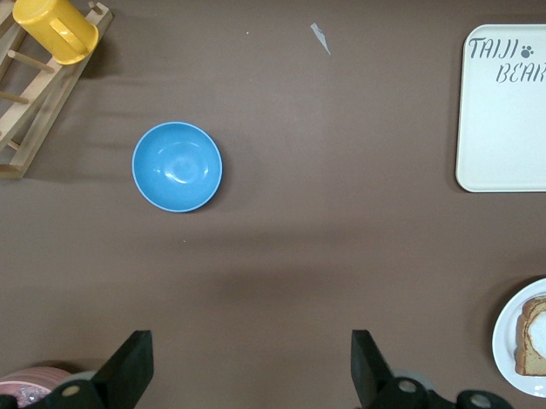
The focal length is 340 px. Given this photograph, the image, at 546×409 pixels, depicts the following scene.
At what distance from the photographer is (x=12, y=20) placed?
19.05 inches

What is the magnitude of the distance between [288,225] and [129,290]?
299 mm

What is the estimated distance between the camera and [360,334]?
14.0 cm

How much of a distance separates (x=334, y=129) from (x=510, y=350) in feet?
1.652

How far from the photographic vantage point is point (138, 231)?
0.572 meters

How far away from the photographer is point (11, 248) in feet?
1.883

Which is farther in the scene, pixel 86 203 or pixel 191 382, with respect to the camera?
pixel 191 382

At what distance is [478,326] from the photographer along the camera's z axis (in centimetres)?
59.9

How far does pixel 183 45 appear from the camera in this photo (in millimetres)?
541

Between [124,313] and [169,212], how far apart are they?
7.85 inches

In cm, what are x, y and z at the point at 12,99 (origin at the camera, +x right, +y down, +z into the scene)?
(-35.3, -14.2, 45.7)

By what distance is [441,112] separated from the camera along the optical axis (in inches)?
21.88

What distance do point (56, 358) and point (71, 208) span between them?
0.908ft

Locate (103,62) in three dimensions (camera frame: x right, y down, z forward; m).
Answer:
(-0.273, -0.229, 0.542)

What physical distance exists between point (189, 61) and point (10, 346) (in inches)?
23.20

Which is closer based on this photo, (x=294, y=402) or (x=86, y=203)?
(x=86, y=203)

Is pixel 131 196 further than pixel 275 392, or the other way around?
pixel 275 392

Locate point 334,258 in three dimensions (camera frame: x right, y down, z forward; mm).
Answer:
(107, 94, 581)

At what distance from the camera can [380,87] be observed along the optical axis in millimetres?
551

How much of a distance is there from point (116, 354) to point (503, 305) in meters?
0.679

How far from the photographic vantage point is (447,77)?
0.550 m
